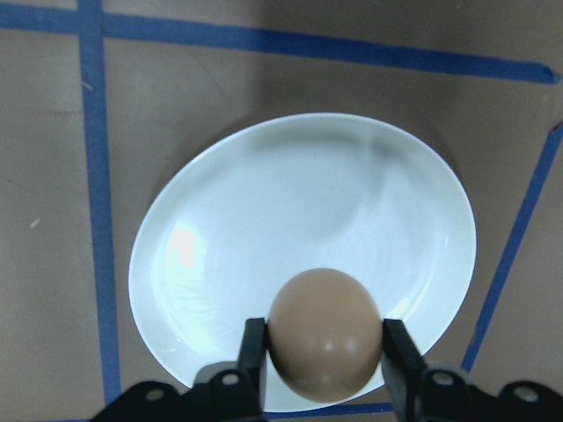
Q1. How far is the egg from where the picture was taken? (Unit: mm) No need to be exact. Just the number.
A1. 129

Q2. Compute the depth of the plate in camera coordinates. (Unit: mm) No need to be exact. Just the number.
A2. 212

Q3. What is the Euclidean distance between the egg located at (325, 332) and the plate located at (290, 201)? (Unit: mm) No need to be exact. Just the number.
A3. 94

